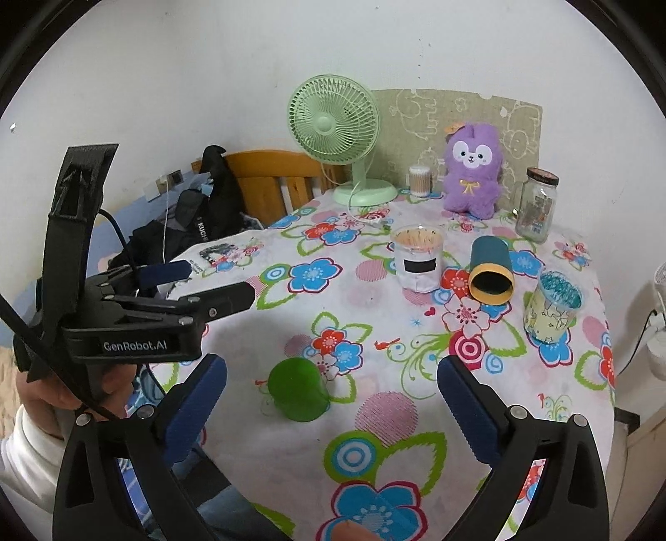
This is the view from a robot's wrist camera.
Estimate the camera's range to point [542, 356].
Point [542, 356] sits about 22.1 centimetres away.
How far is it from point [265, 380] over to point [183, 244]?
My estimate is 87.7 centimetres.
Tell me how much more distant point [265, 380] is than point [154, 286].
Estimated 8.5 centimetres.
Estimate the camera's range to point [183, 244].
About 91.4 centimetres from the camera.
Is point [540, 384] nearer to the camera than point [202, 189], or the other way round?
Going with point [540, 384].
How far back from the lens is point [287, 187]?
The depth is 95.5 centimetres.
